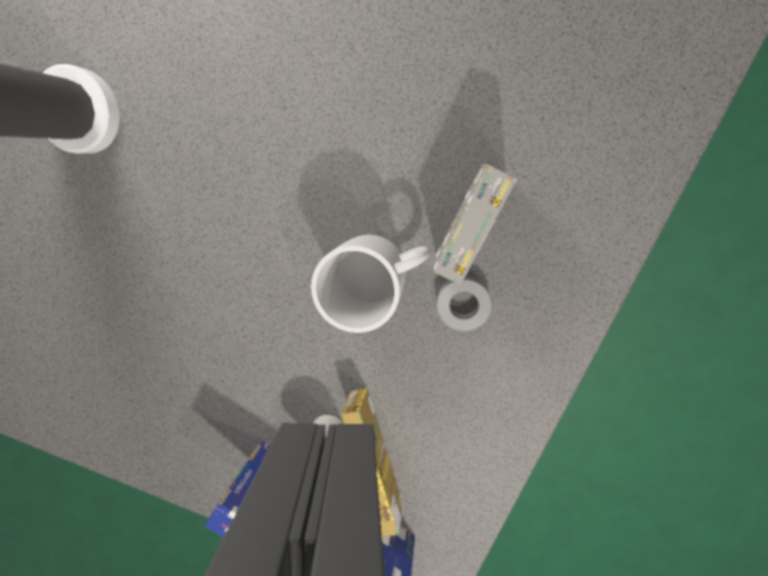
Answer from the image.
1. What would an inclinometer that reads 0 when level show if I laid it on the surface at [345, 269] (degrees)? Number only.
1
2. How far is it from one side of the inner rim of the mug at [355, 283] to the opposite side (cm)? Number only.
7.6
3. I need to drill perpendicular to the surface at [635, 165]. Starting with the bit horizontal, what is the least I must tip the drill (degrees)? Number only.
90
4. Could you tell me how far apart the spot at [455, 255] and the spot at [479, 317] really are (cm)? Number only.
10.7
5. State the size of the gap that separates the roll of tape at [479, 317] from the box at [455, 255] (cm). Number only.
1.1
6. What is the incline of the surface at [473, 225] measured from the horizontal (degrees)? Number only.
0
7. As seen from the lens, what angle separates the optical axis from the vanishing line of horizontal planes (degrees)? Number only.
73
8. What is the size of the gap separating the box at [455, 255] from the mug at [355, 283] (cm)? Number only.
0.9
